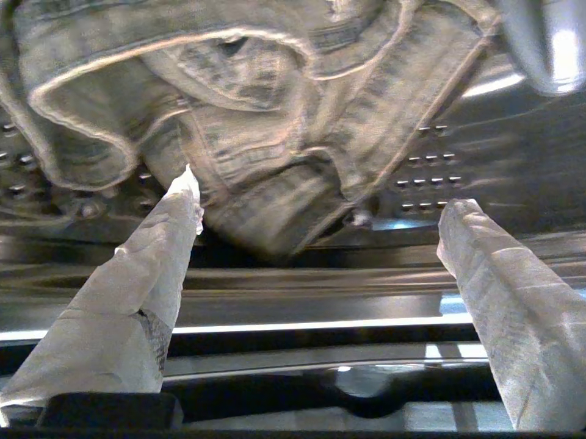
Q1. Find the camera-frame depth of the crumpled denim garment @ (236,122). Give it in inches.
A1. roughly 8.0 in

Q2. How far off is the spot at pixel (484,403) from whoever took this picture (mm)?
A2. roughly 158 mm

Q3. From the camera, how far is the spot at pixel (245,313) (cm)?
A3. roughly 17.4 cm

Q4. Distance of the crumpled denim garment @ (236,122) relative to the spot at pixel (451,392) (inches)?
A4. roughly 6.3 in

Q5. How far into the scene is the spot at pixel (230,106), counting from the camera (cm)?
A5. roughly 20.3 cm

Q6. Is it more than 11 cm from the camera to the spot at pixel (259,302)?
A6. yes

